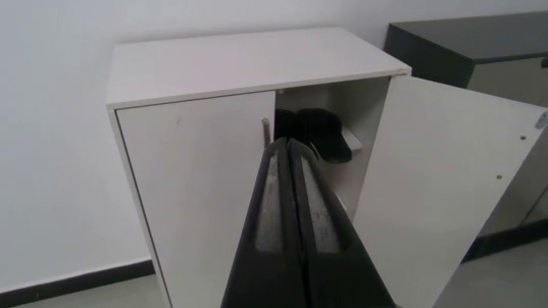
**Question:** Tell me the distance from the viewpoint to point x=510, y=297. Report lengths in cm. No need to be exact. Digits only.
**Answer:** 112

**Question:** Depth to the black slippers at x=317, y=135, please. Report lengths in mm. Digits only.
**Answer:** 731

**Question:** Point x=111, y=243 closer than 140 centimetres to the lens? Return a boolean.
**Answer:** True

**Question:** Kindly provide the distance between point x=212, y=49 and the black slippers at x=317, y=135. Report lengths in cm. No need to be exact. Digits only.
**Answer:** 28

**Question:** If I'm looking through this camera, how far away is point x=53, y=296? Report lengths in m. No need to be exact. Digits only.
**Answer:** 0.95

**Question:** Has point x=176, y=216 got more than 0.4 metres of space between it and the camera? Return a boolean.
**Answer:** True

